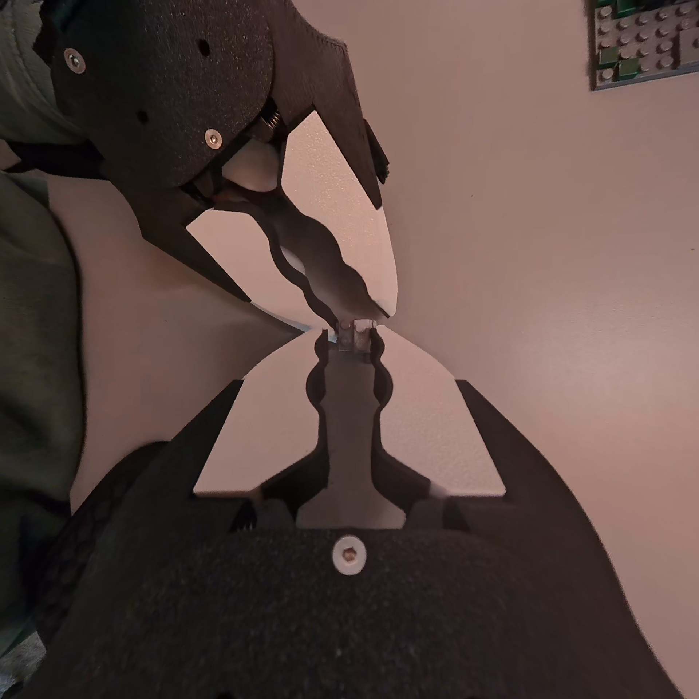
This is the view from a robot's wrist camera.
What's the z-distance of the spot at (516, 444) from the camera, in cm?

7.3

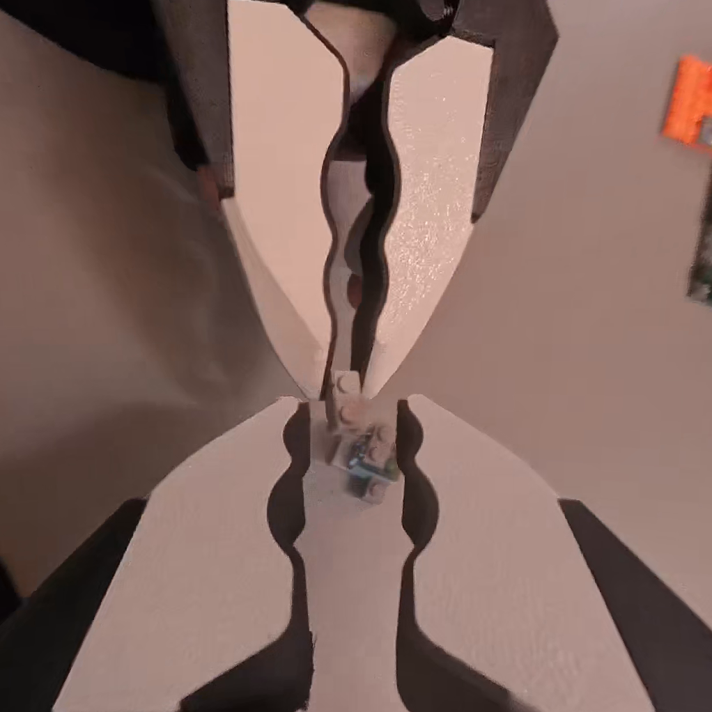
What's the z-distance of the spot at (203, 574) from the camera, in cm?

7.6

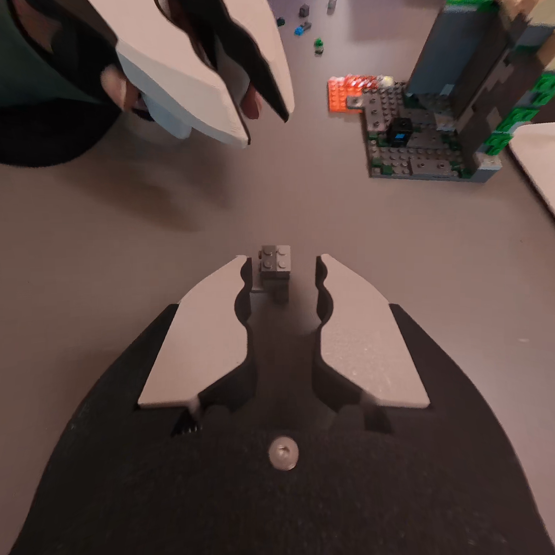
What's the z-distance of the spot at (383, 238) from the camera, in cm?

18.7

